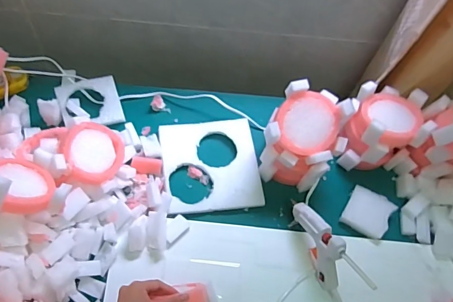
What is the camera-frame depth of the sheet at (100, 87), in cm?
76.1
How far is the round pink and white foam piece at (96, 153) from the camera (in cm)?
65.7
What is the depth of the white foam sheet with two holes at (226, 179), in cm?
73.8
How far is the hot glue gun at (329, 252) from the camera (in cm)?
63.3
